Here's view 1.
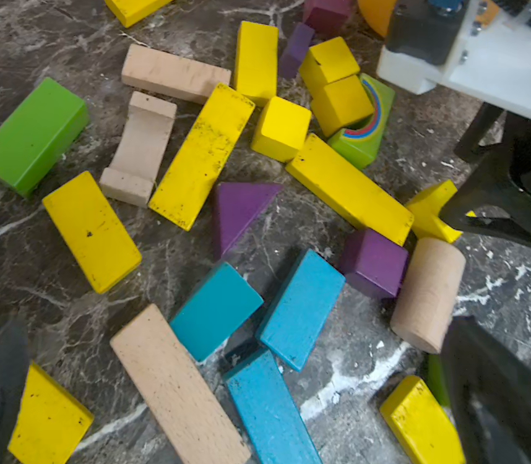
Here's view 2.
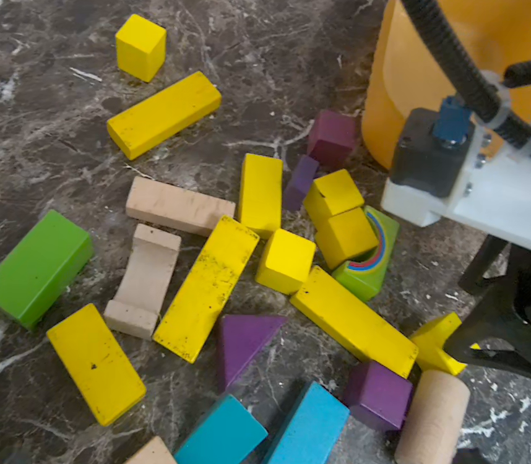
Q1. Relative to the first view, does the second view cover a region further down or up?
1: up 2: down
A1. 1

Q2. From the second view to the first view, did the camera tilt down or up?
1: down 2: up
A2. 1

